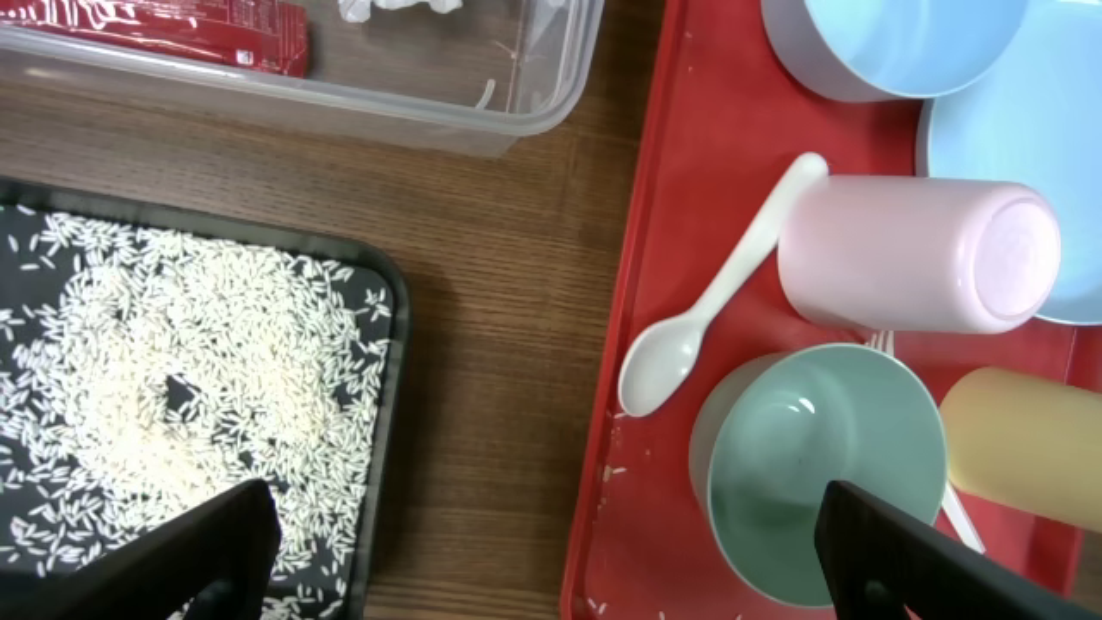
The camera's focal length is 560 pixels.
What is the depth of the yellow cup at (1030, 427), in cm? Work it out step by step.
True span ≈ 6.7 cm
Edges: (1011, 505), (1043, 380)
Apparent span = √((1043 − 1011)² + (505 − 380)²) = 129 px
Depth = focal length × true span / apparent span = 560 × 6.7 / 129 = 29.1 cm
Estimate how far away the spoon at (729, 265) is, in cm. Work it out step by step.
True span ≈ 15.7 cm
Edges: (624, 406), (814, 153)
Apparent span = √((814 − 624)² + (406 − 153)²) = 316 px
Depth = focal length × true span / apparent span = 560 × 15.7 / 316 = 27.8 cm
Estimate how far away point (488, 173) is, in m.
0.258
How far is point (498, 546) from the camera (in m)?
0.271
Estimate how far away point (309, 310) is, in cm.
24.4
